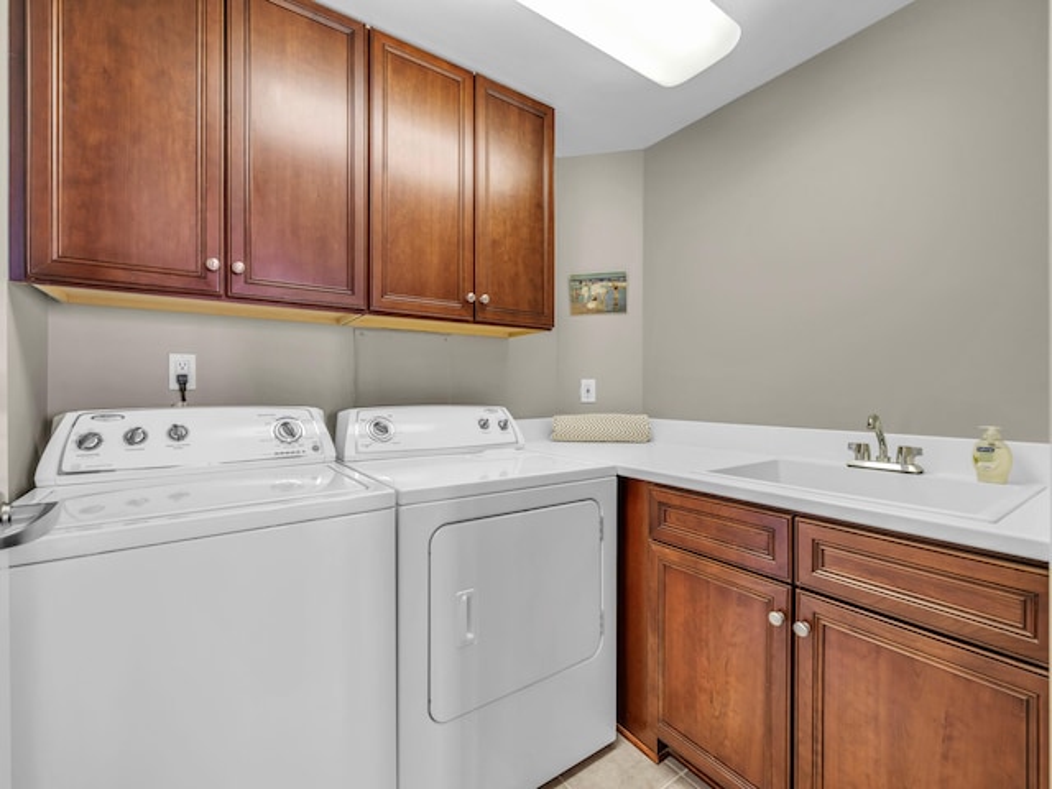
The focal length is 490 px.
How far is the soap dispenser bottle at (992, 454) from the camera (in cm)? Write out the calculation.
Edge pixels: (992, 425), (992, 483)
Physical size ≈ 15.2 cm
Size in pixels = 483 - 425 = 58 px
Distance from the camera = focal length * physical size / size in pixels = 490 * 15.2 / 58 = 128.4 cm
